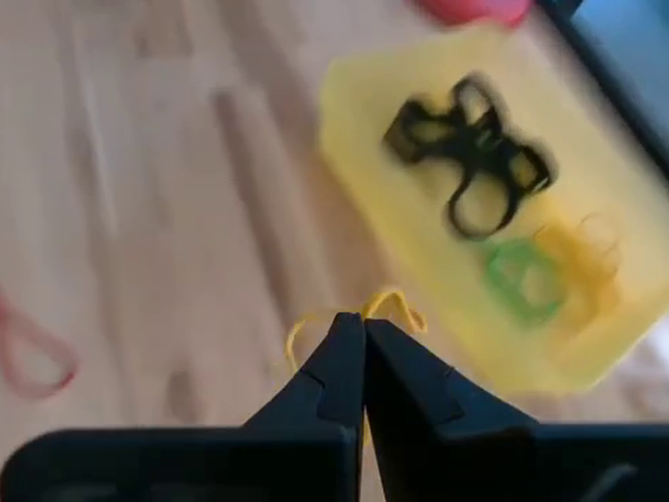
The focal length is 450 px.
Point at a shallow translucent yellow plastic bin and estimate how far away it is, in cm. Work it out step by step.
Location: (554, 357)
Opposite edges: (395, 48), (628, 349)
Size in the image = √((628 - 395)² + (349 - 48)²) = 381 px
True size ≈ 28.3 cm
Distance from the camera = focal length · true size / size in the image = 450 · 28.3 / 381 = 33.4 cm
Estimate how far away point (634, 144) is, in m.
0.452
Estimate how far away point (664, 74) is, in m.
2.256
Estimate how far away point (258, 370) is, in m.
0.266
